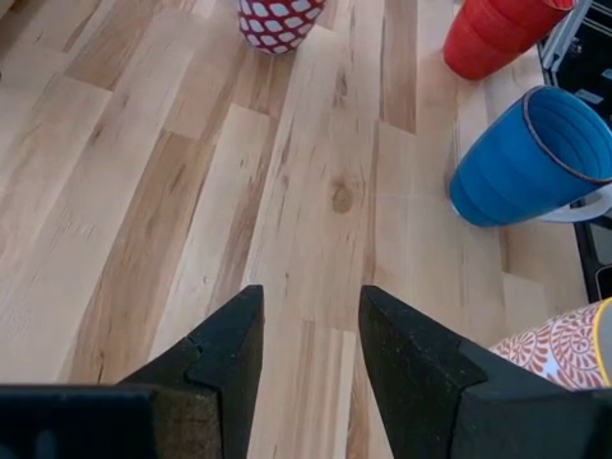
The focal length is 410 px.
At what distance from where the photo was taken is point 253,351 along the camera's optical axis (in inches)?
3.24

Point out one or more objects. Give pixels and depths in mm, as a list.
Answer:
- red mug [496,36]: 428 mm
- blue mug [533,156]: 300 mm

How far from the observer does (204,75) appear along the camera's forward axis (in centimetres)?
35.0

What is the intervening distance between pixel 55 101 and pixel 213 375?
0.308m

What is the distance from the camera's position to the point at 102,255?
0.255m

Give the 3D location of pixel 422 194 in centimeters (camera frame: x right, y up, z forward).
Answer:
(10.4, 3.1, 37.8)

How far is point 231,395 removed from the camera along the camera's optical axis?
0.062m

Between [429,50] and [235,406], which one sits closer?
[235,406]

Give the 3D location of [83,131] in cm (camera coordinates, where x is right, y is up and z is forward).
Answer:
(-16.0, 7.0, 28.7)

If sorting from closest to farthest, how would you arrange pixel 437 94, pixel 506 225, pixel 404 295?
1. pixel 404 295
2. pixel 506 225
3. pixel 437 94

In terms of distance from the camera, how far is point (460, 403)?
0.203 ft

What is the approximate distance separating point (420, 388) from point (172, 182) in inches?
10.14

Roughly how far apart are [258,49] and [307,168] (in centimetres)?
13.5

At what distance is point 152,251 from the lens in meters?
0.268

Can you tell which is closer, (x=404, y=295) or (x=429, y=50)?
(x=404, y=295)

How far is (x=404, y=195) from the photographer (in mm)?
370

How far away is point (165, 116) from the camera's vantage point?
1.041ft

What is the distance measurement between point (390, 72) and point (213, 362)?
1.419ft
